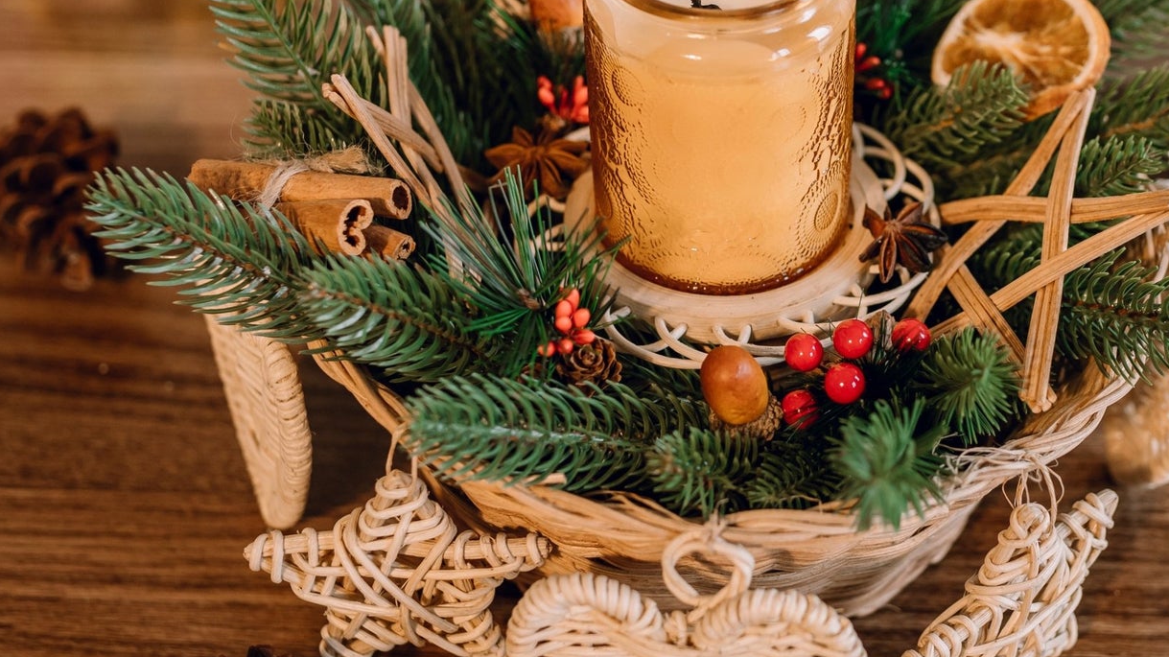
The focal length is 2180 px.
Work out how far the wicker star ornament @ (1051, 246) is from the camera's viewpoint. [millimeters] I'd estimate 592 mm.
